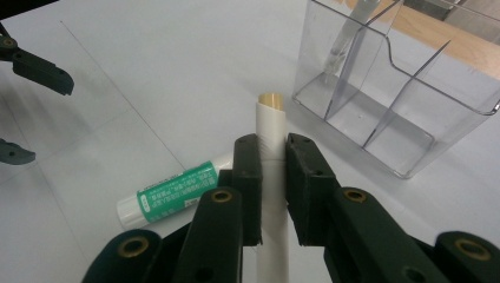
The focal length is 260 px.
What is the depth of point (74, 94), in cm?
26.1
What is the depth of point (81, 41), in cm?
30.6
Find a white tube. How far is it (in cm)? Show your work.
Location: (173, 193)
Edge pixels: (171, 177), (184, 206)
Apparent size = √((184 - 171)² + (206 - 177)²) = 32 px
Physical size ≈ 2.3 cm
Depth = focal length · physical size / apparent size = 260 · 2.3 / 32 = 18.7 cm
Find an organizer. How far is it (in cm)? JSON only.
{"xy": [405, 91], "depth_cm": 15.7}
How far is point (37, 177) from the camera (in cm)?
21.2
